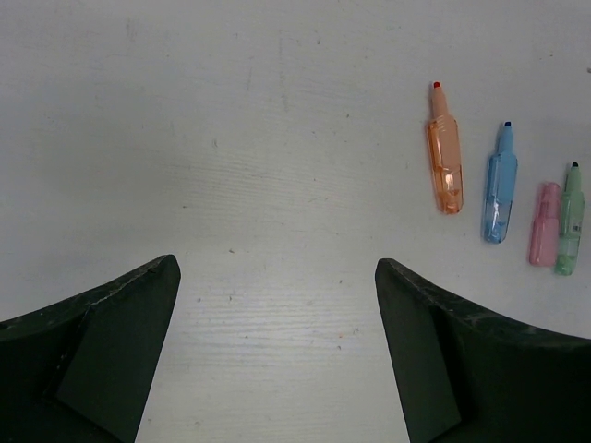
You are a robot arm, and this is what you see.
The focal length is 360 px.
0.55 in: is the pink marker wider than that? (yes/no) yes
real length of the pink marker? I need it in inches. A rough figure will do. 3 in
